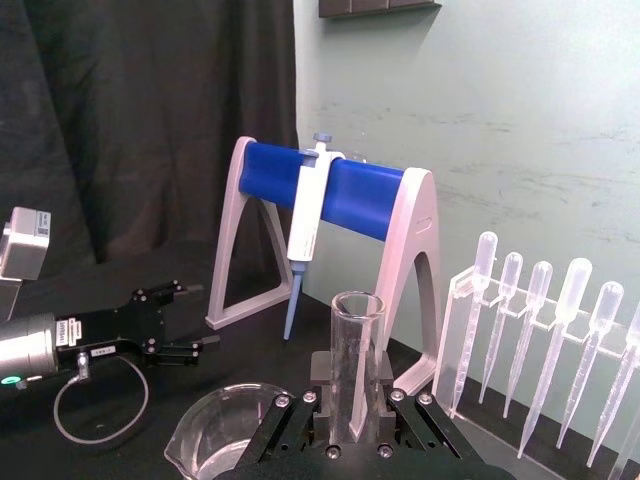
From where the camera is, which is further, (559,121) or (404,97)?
(404,97)

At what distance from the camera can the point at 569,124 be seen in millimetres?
596

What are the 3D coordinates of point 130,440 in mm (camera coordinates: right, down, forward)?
(-197, 208, 406)

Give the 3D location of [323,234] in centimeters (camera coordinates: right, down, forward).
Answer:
(1.0, -1.6, 103.4)

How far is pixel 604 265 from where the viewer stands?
61.7cm

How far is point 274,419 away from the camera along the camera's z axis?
0.422 feet

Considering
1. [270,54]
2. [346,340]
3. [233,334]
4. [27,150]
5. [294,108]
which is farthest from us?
[294,108]

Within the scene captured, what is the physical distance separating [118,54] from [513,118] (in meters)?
0.69

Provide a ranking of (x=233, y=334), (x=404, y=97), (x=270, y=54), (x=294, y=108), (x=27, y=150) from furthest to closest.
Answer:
(x=294, y=108)
(x=270, y=54)
(x=404, y=97)
(x=27, y=150)
(x=233, y=334)

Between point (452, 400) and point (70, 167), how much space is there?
708mm

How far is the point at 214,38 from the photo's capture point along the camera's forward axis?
30.76 inches

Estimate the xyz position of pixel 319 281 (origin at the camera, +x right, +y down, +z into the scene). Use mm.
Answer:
(0, 114, 1104)

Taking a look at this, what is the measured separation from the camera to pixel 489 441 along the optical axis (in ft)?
1.33

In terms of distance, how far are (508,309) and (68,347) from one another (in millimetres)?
396

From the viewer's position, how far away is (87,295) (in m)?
0.67

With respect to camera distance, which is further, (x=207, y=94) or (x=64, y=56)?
(x=207, y=94)

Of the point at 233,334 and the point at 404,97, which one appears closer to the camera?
the point at 233,334

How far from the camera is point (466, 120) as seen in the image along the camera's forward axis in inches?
27.58

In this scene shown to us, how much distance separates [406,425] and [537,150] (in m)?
0.64

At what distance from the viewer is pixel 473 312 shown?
13.85 inches

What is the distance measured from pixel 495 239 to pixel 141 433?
1.325 feet

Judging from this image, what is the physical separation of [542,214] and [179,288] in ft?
1.91

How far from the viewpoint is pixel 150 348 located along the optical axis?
15.33 inches
